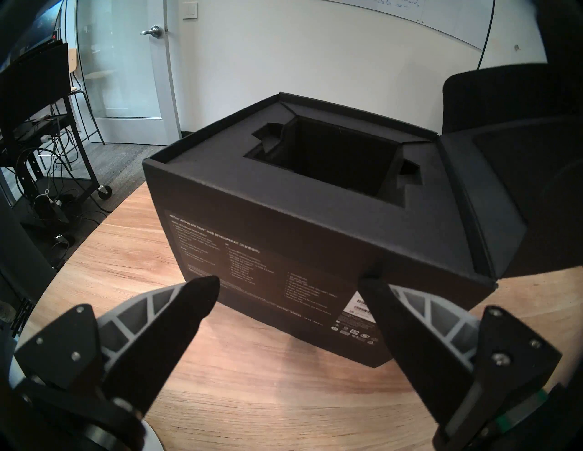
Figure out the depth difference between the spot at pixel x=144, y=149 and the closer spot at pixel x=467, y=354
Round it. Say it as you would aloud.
One hundred eighty-eight centimetres.
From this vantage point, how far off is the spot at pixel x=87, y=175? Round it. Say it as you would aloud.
One hundred forty-nine centimetres.
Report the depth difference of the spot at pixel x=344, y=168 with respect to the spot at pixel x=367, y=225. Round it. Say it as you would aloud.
Fourteen centimetres.
